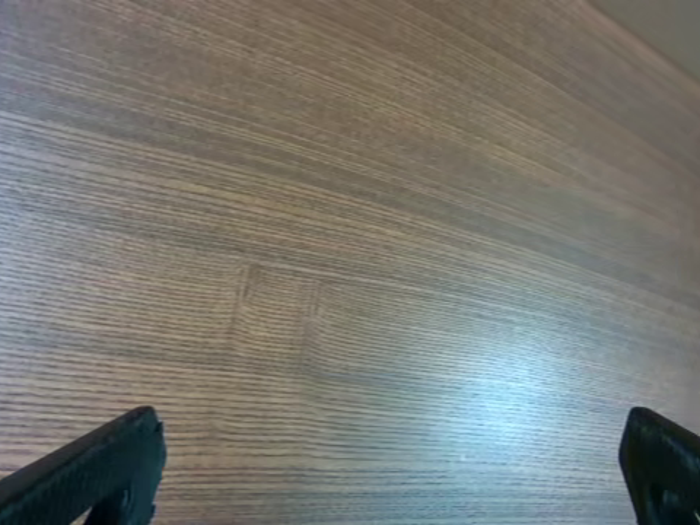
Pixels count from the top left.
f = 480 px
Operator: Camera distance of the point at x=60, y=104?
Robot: 213 millimeters
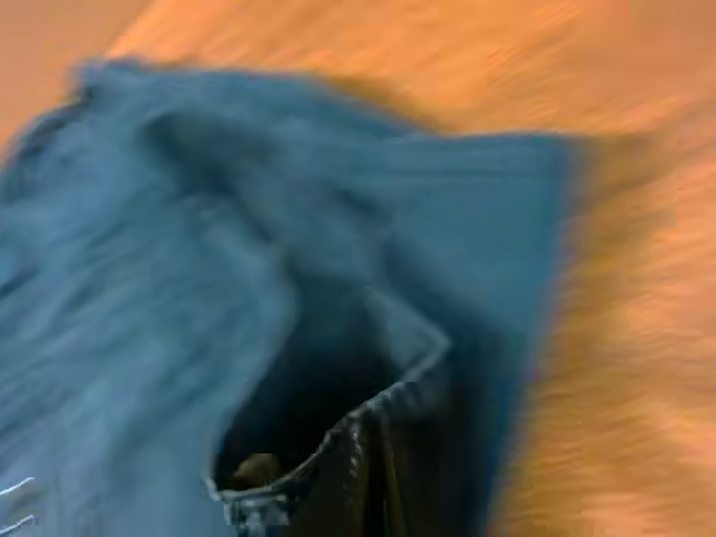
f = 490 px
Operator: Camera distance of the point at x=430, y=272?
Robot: 139 millimeters
